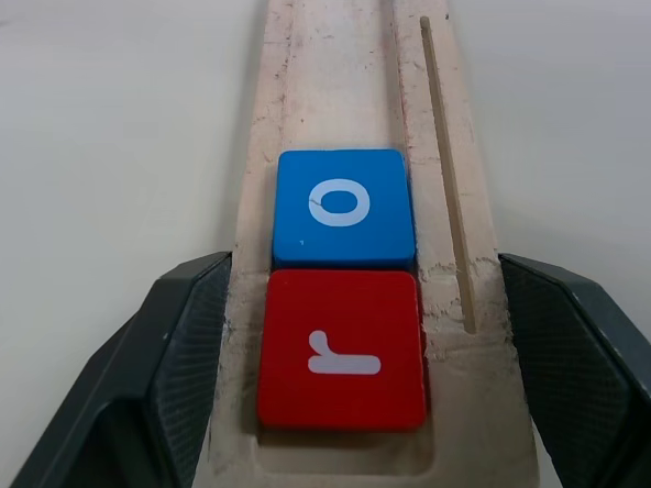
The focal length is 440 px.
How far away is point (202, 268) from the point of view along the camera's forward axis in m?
0.08

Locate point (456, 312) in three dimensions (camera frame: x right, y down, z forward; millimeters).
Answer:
(28, 15, 90)

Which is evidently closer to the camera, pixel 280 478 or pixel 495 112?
pixel 280 478

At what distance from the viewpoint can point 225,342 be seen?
9.1 cm

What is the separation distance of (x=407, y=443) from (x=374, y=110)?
0.299ft

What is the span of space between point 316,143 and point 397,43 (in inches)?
1.80

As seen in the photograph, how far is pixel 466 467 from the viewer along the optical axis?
7.8cm

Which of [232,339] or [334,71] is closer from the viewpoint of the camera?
[232,339]

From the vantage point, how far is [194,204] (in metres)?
0.12

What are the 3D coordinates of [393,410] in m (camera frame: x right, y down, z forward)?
(0.012, 0.031, 0.079)

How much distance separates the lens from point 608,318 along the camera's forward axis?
0.07m

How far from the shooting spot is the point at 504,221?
0.352 feet

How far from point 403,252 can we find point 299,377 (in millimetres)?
34

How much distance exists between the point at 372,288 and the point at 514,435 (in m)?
0.04

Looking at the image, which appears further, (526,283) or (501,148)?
(501,148)

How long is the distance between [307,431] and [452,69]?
0.11 m

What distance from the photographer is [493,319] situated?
0.292ft

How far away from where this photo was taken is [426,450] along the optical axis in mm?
80

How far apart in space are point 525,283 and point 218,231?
0.08 m

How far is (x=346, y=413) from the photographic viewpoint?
0.08 meters

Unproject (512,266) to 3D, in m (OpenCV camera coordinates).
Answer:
(0.039, 0.005, 0.090)
